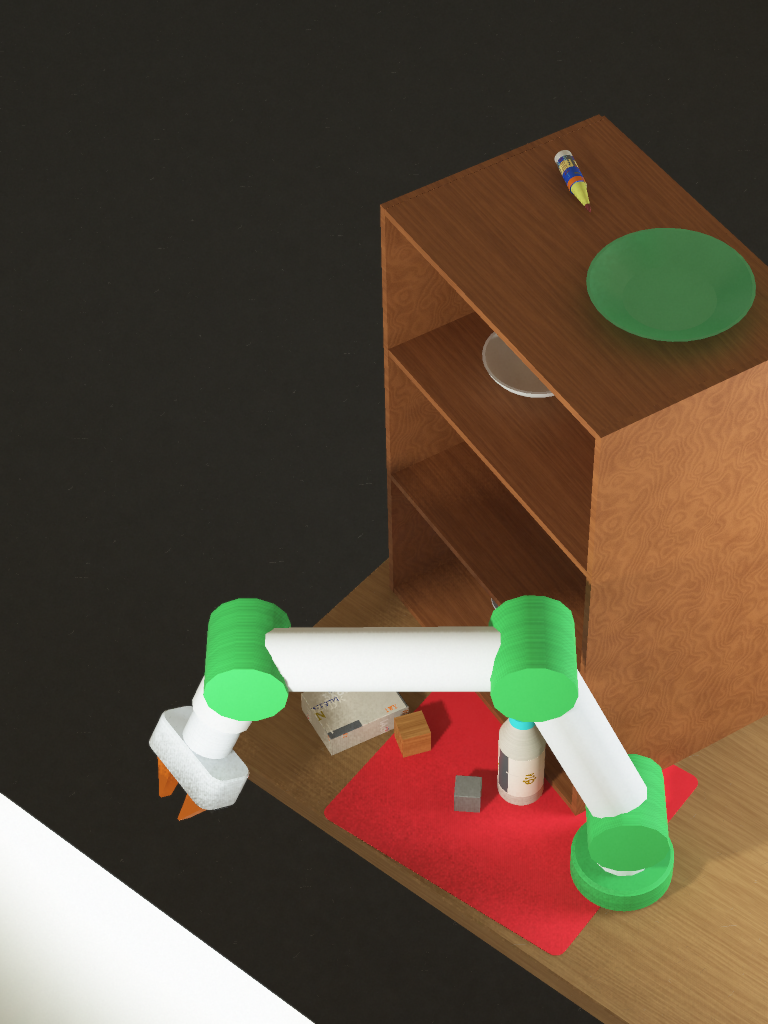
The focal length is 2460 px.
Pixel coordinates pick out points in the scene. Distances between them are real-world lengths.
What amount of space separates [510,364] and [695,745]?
1.559 feet

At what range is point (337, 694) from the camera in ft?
8.888

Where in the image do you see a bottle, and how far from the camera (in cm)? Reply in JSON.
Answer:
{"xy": [521, 762], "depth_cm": 258.4}

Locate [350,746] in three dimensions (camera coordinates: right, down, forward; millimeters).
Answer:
(-37, 256, 2695)

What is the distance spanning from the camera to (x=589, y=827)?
248.4 cm

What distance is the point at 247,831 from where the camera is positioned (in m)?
3.446

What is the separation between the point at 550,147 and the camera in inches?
97.69

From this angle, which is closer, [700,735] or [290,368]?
[700,735]

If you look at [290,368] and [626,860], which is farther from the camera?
[290,368]

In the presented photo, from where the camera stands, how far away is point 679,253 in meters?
2.354

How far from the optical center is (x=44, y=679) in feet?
11.931

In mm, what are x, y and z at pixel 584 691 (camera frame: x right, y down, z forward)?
(191, 171, 2351)

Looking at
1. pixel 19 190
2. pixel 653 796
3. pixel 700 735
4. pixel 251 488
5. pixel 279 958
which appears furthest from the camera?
pixel 19 190

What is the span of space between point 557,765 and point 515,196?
63.3cm

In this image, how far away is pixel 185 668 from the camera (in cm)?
364.6

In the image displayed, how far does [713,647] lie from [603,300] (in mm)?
444

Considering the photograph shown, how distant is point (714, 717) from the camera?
265.6 cm

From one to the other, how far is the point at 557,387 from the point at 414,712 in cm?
56.5
